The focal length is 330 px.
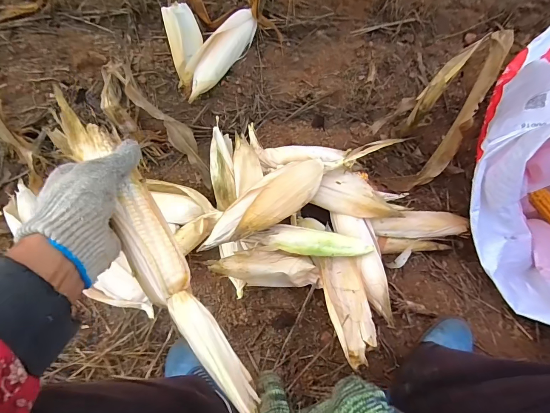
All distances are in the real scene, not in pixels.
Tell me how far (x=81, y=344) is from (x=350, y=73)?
854mm

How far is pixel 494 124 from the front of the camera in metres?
0.656

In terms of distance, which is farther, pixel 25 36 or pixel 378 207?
pixel 25 36

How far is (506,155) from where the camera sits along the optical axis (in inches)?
21.04

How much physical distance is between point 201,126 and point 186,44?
0.209m

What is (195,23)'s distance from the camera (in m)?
0.820

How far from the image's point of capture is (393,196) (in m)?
0.693

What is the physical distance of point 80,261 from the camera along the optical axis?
0.776 feet

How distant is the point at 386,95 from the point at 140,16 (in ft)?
2.200

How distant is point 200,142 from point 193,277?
0.320 m

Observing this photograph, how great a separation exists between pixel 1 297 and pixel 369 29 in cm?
94.1

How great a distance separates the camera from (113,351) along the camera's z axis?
1.989 ft

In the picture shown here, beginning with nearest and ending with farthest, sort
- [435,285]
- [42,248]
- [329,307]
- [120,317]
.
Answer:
[42,248], [329,307], [120,317], [435,285]

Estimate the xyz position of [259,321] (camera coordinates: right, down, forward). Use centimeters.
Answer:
(-3.1, 23.0, 65.2)

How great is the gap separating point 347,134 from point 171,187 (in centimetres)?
41.9

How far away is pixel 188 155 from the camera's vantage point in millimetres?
735

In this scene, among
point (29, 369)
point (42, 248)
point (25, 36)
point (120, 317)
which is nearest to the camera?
point (29, 369)

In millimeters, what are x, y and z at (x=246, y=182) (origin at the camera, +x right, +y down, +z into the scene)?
(-60, -49, 674)

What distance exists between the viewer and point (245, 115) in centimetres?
77.8

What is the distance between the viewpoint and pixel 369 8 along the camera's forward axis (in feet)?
2.839

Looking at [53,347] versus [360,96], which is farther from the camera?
[360,96]

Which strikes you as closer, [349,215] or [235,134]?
[349,215]

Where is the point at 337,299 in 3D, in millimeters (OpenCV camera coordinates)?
(115, 174, 610)
